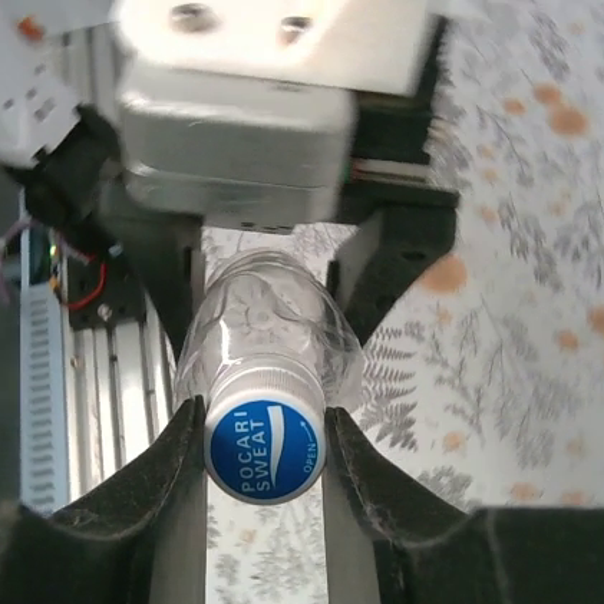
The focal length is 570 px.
Query: the cap how wide
Result: 2.6 centimeters
Query: What is the true 3D distance from the cap seen at <264, 422> to the blue-labelled bottle seen at <270, 357>?
Result: 2.3 centimeters
